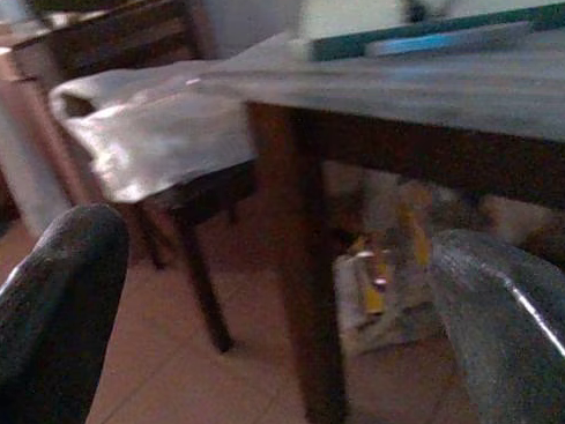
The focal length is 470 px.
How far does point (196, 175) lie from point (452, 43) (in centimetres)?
53.8

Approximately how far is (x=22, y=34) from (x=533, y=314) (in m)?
1.138

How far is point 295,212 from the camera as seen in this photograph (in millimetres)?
535

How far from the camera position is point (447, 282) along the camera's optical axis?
9.5cm

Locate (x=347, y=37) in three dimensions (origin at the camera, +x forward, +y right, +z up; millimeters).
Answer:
(450, 61, 167)

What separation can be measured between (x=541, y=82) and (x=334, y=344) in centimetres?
48.8

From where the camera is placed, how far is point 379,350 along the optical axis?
1.045 metres

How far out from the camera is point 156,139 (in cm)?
83.2

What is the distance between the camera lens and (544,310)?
70 mm

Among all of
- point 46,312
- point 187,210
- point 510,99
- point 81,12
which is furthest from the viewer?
point 81,12

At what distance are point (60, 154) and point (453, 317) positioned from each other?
111.1cm

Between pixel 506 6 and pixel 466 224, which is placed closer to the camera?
pixel 506 6

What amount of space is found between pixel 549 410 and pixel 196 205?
795 millimetres

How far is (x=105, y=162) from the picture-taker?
837mm

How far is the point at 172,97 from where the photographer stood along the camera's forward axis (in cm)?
84.9

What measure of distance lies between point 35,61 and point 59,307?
3.481ft

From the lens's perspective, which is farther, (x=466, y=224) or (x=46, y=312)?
(x=466, y=224)

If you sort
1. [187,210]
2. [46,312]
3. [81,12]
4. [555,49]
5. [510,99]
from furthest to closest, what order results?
[81,12]
[187,210]
[555,49]
[510,99]
[46,312]

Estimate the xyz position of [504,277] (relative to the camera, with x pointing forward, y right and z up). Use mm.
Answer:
(78, 36, -11)

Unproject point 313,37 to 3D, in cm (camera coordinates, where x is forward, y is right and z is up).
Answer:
(46.1, 3.0, 17.1)

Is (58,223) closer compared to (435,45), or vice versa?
(58,223)

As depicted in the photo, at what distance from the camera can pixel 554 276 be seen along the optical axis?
77 mm

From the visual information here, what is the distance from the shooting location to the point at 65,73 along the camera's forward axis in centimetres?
98.0
